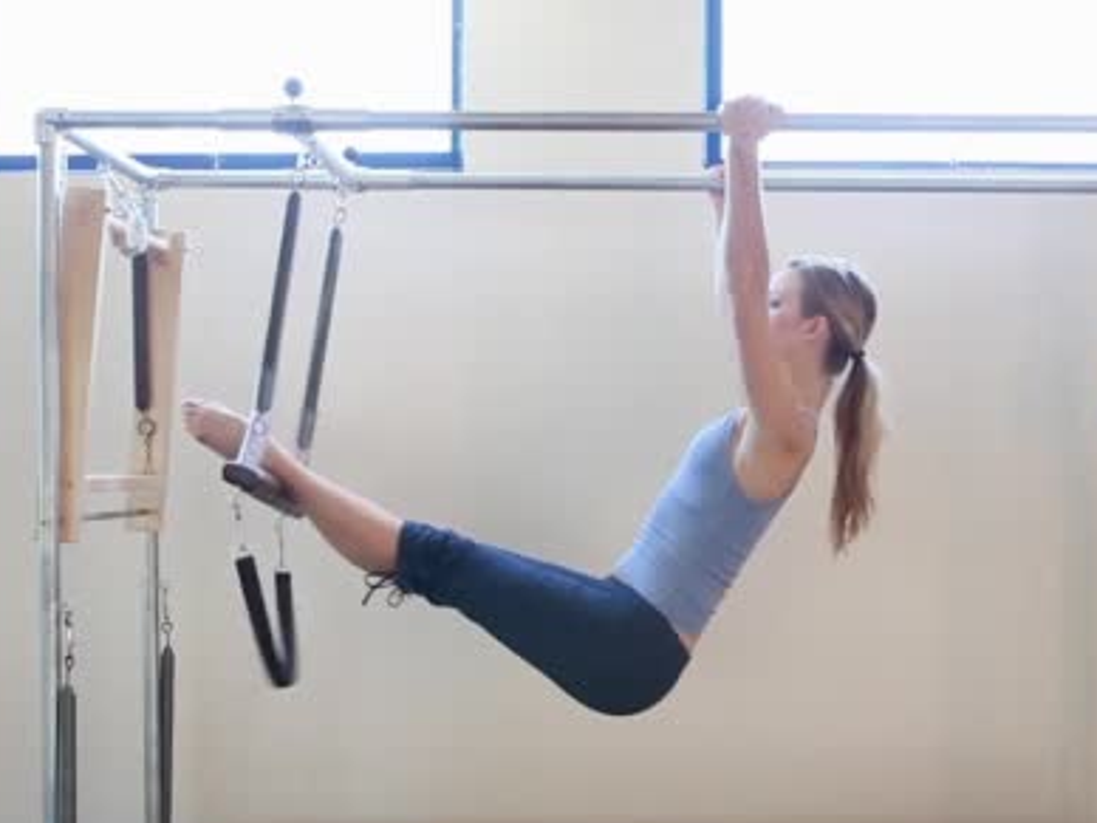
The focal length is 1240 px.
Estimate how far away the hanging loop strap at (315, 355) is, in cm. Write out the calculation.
Endpoints: (338, 224), (301, 456)
Physical size ≈ 38.9 cm
Apparent size = √((338 − 301)² + (456 − 224)²) = 235 px
Depth = focal length × physical size ÷ apparent size = 1240 × 38.9 ÷ 235 = 205.3 cm
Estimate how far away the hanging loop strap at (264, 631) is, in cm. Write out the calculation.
Endpoints: (253, 554), (286, 687)
Physical size ≈ 22.6 cm
Apparent size = √((286 − 253)² + (687 − 554)²) = 137 px
Depth = focal length × physical size ÷ apparent size = 1240 × 22.6 ÷ 137 = 204.6 cm
